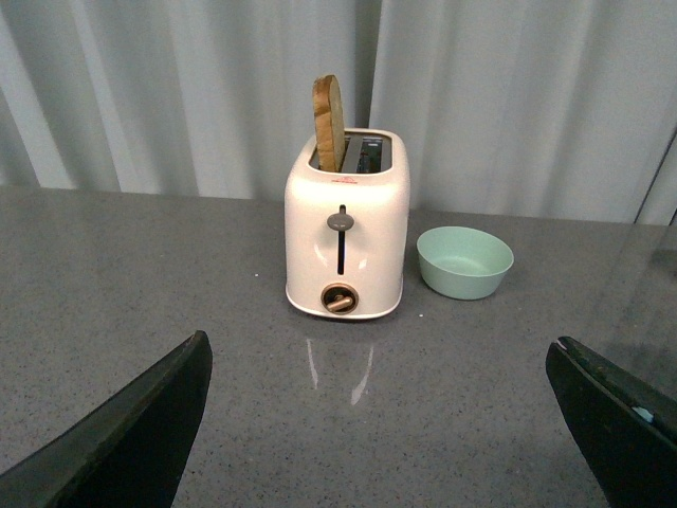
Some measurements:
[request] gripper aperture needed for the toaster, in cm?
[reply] 12 centimetres
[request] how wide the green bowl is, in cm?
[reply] 11 centimetres
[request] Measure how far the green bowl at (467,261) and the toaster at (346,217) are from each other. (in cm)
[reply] 27 centimetres
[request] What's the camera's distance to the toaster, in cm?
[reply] 38 centimetres
